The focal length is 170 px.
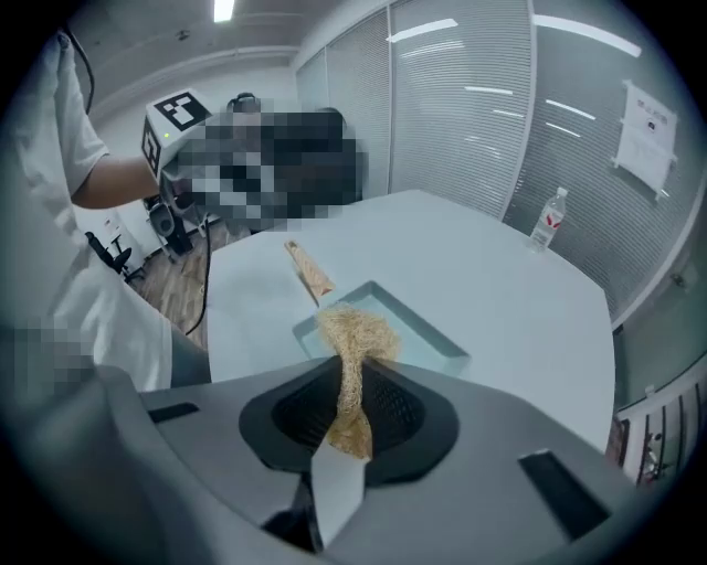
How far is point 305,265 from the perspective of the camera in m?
0.250

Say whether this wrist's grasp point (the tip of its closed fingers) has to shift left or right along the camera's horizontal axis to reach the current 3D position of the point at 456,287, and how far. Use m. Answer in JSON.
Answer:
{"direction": "right", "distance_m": 0.182}

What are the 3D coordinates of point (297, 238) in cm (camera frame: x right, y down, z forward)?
(-15.2, -10.5, 40.3)

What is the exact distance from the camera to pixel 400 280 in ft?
0.954

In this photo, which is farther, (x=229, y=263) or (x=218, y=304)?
(x=229, y=263)

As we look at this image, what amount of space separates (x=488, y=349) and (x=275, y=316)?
0.315 metres

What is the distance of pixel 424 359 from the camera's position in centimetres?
18.9

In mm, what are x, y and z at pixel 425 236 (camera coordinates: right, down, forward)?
(171, -109, 395)

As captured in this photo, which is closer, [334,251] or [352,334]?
[352,334]

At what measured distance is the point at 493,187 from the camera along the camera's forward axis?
739 mm

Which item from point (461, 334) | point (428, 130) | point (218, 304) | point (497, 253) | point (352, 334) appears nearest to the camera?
point (352, 334)

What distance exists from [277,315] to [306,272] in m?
0.084

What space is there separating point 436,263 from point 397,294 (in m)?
0.123

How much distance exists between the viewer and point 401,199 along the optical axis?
1.970 feet

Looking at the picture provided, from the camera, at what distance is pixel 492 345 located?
0.609ft

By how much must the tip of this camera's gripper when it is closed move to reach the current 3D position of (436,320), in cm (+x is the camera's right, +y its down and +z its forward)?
(12.2, 0.6, 12.0)

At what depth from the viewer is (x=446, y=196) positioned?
101.4 centimetres

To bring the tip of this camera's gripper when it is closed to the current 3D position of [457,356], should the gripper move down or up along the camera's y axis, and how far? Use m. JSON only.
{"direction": "down", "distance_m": 0.037}

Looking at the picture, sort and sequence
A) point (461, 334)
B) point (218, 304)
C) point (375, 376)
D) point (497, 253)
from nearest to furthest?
point (375, 376)
point (461, 334)
point (218, 304)
point (497, 253)

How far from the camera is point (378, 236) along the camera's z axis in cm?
39.7

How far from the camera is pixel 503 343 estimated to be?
18.4cm

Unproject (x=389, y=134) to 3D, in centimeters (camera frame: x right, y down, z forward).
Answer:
(25.0, -115.8, 106.0)

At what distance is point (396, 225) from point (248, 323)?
410 mm

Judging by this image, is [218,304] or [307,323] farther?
[218,304]

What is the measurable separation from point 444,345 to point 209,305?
397 millimetres

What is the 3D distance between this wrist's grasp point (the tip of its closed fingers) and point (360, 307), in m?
0.144

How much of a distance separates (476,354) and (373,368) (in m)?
0.178
